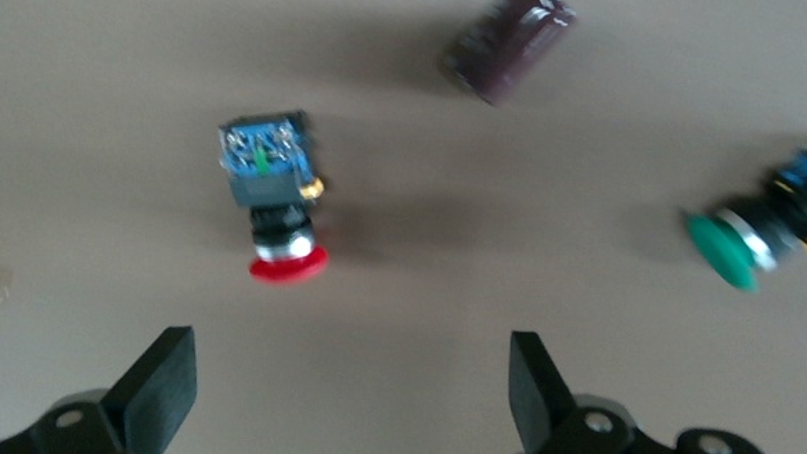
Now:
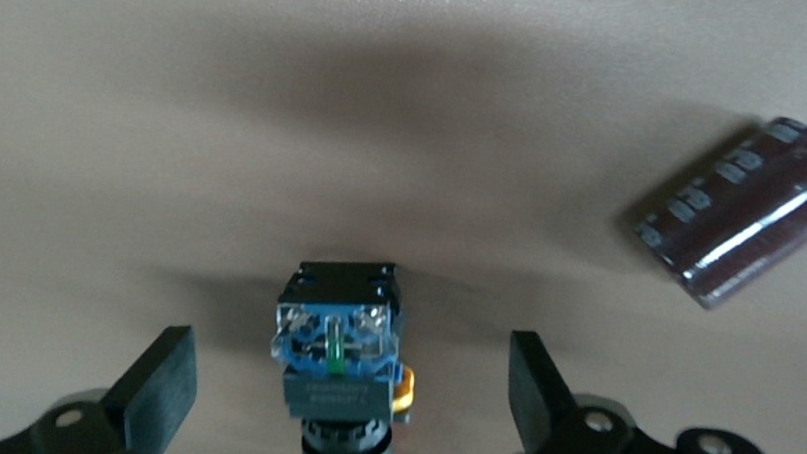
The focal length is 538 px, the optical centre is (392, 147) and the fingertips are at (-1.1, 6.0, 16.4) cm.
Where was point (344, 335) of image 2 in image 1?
[264, 147]
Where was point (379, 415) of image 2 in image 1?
[294, 200]
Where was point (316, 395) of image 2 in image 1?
[251, 189]
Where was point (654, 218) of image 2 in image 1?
[453, 50]
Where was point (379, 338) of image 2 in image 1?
[287, 146]
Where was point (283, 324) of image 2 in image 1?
[224, 143]
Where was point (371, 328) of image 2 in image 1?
[281, 140]
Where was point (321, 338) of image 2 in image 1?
[250, 150]
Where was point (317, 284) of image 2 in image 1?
[246, 119]
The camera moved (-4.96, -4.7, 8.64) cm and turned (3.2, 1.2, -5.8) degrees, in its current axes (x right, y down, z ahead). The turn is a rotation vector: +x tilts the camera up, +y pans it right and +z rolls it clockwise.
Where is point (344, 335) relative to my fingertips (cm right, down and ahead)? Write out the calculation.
In image 1: (264, 147)
Lens distortion: small
With the camera's turn undone = (264, 147) rotated by (-3.2, -1.2, 5.8) degrees = (251, 164)
Shift in y = 164 − 335 = -171 px
Pixels from centre = 164 − 147 = 17 px
Depth = (focal length × move down − pixels from centre × move ahead) / shift = (538 × (-4.7) − 17 × 8.64) / (-171) = (-2528.6 − 146.88) / (-171) = -2675.48 / (-171) = 15.6 cm
Right of the camera = (x − centre x) × depth / focal length = (344 − 392) × 15.6 / 538 = -1.4 cm
Down from the camera = (y − centre y) × depth / focal length = (335 − 147) × 15.6 / 538 = 5.5 cm
From the fingertips = (right, down, depth) − fingertips = (-1.4, 5.5, 15.6) − (-1.1, 6.0, 16.4) = (-0.3, -0.5, -0.8) cm
Would closing now pinch that exact spot? yes
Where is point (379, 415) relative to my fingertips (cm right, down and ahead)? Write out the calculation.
In image 1: (294, 200)
Lens distortion: small
With the camera's turn undone = (294, 200) rotated by (-3.2, -1.2, 5.8) degrees = (275, 220)
Shift in y = 220 − 415 = -195 px
Pixels from centre = 220 − 147 = 73 px
Depth = (focal length × move down − pixels from centre × move ahead) / shift = (538 × (-4.7) − 73 × 8.64) / (-195) = (-2528.6 − 630.72) / (-195) = -3159.32 / (-195) = 16.2 cm
Right of the camera = (x − centre x) × depth / focal length = (379 − 392) × 16.2 / 538 = -0.4 cm
Down from the camera = (y − centre y) × depth / focal length = (415 − 147) × 16.2 / 538 = 8.1 cm
From the fingertips = (right, down, depth) − fingertips = (-0.4, 8.1, 16.2) − (-1.1, 6.0, 16.4) = (0.7, 2.1, -0.2) cm
Would closing now pinch that exact spot? no
